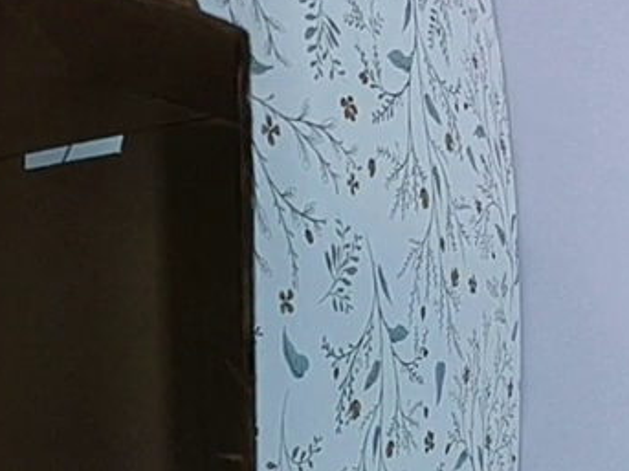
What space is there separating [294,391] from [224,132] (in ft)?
0.660

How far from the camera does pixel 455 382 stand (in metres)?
0.468

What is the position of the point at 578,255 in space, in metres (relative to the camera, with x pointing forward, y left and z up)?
(0.597, -0.267, -0.015)

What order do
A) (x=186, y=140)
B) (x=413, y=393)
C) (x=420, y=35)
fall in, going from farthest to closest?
(x=420, y=35) → (x=413, y=393) → (x=186, y=140)

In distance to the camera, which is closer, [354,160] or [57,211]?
[57,211]

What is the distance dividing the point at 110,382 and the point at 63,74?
0.077 m

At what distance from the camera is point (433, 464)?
0.430 m

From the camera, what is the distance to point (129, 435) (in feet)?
0.444

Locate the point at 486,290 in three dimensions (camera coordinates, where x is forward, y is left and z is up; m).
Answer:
(0.537, -0.152, -0.046)

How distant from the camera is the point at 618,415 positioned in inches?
22.07

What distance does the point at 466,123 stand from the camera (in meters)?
0.528

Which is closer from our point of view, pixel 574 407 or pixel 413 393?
pixel 413 393

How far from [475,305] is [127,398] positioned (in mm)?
415

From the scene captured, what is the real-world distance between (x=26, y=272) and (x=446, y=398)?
1.196ft

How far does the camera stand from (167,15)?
0.393 ft

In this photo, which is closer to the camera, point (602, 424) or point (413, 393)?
point (413, 393)

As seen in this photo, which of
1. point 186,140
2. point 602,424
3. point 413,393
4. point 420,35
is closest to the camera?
point 186,140

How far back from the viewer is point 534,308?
0.619 m

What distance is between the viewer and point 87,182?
145 mm

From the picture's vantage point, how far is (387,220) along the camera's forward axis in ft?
1.285

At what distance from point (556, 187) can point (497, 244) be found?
106mm

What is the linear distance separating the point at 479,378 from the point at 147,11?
45.9cm

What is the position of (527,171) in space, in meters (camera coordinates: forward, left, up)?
(0.630, -0.223, 0.070)
